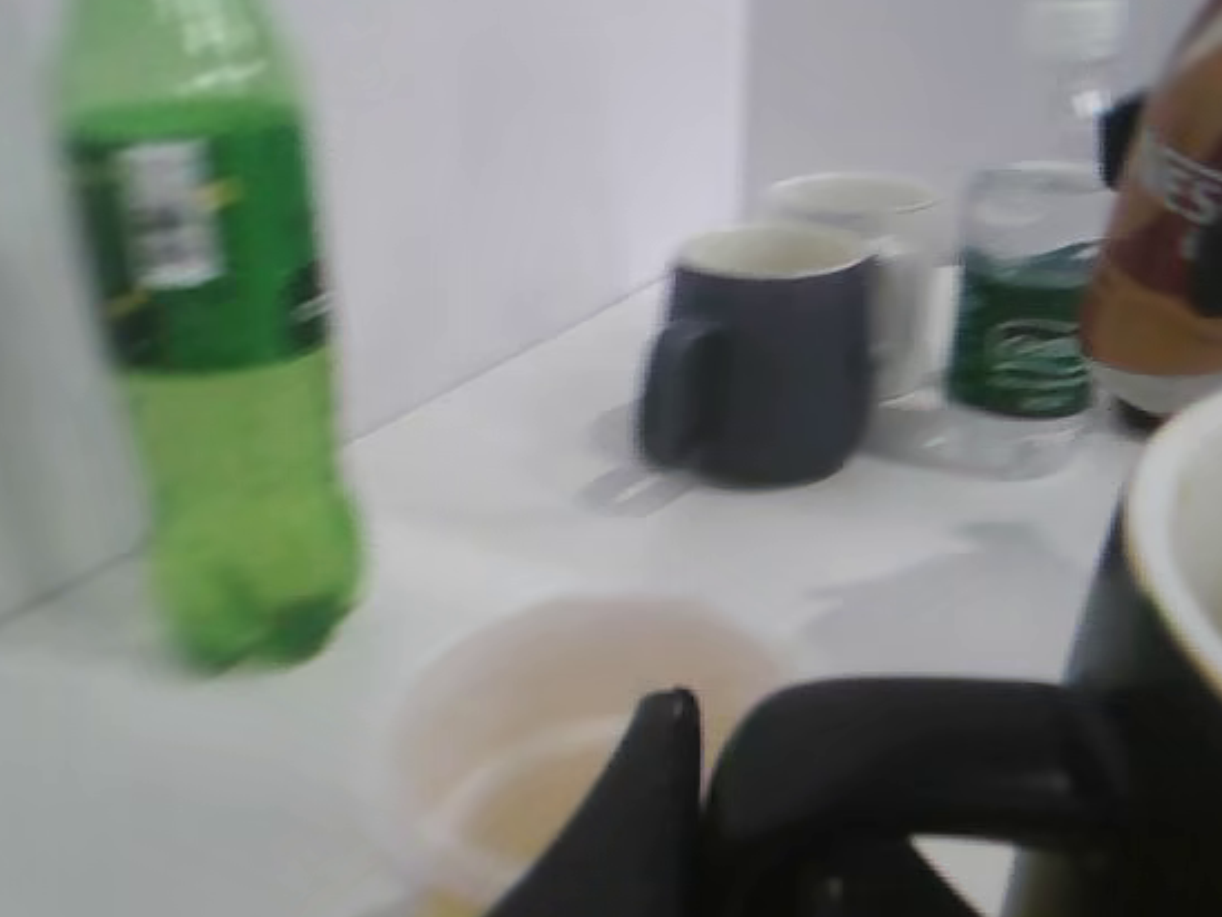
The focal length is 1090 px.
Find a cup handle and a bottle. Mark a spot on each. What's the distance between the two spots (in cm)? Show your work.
Cup handle: at (683, 360), depth ≈ 39.2 cm
Bottle: at (181, 114), depth ≈ 26.1 cm
Difference across the image ≈ 12.4 cm
Depth difference = 39.2 − 26.1 = 13.1 cm
Total distance = √(difference across the image² + depth difference²) = √(12.4² + 13.1²) = 18.0 cm
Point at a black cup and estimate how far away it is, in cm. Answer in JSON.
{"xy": [757, 373], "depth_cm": 41.0}
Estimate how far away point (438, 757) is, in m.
0.18
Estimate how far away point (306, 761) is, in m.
0.29
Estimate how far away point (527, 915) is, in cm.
7.4
